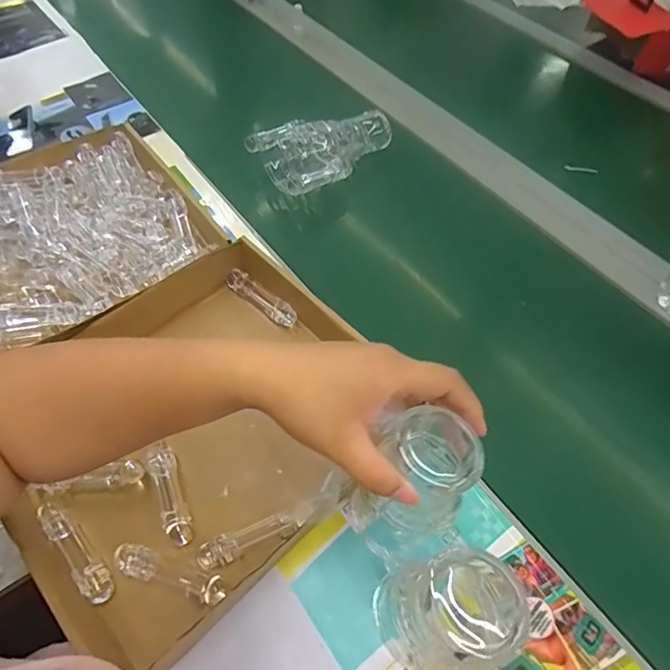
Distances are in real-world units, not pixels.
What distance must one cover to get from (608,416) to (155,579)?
541 millimetres

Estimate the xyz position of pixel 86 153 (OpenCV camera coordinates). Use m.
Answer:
(-0.314, -0.230, 0.618)

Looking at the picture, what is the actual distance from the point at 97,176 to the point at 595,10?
87.7 centimetres

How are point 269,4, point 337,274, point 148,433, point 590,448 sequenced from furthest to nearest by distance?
point 269,4
point 337,274
point 590,448
point 148,433

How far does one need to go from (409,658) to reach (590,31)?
1056 mm

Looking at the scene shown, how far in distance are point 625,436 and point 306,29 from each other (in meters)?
0.86

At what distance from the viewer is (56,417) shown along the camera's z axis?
29.8cm

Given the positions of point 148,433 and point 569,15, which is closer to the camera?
point 148,433

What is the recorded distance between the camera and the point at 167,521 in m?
0.41

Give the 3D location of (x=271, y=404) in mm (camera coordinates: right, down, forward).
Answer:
(-36, 39, 275)

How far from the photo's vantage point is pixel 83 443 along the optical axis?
0.31 m

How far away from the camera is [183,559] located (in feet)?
1.31

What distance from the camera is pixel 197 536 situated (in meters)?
0.41

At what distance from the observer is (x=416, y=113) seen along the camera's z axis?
810 mm

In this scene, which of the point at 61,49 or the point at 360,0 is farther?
the point at 360,0

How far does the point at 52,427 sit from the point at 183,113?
58.73 inches

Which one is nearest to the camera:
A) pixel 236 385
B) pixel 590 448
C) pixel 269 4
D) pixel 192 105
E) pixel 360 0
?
pixel 236 385

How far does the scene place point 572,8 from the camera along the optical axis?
1000 millimetres

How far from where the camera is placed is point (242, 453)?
0.43 meters

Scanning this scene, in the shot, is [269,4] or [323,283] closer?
[323,283]

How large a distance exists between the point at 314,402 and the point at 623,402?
19.49 inches

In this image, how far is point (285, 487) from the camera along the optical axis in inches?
16.07

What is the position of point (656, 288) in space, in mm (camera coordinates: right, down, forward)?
(378, -55, 574)
